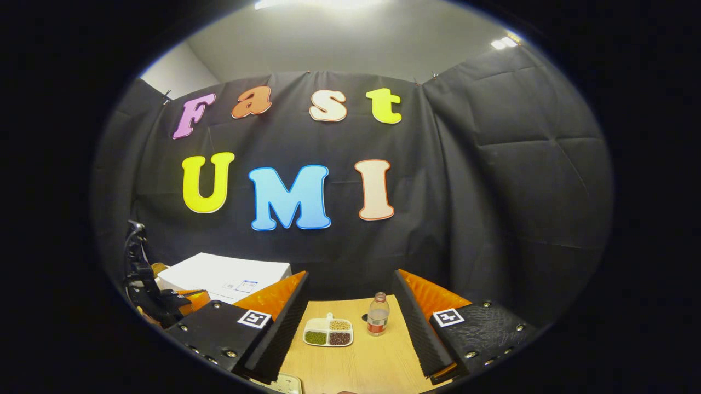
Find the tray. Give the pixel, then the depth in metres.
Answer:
(328, 332), 0.401 metres

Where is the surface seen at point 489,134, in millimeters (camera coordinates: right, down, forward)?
(538, -295, 475)

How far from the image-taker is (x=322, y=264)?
0.813 meters

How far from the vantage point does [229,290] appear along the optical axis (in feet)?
1.007

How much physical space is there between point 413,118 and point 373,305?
104.3cm

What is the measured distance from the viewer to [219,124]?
66.3 cm

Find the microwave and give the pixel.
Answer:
(227, 274)

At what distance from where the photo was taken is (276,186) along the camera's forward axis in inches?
30.04

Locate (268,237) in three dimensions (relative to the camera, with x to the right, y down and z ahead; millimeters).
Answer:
(-393, 194, 755)

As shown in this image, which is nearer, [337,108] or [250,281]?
[250,281]

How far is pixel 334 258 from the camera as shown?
0.824 m

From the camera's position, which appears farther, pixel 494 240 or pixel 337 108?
pixel 337 108

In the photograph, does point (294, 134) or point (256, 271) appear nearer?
point (256, 271)

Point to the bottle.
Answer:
(378,314)

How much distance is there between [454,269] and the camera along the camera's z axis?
0.638m

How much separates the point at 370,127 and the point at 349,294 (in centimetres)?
102.8

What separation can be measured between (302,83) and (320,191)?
0.755m

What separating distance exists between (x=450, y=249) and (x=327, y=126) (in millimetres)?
911

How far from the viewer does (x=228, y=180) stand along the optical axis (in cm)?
69.6

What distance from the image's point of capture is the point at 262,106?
73.0 centimetres
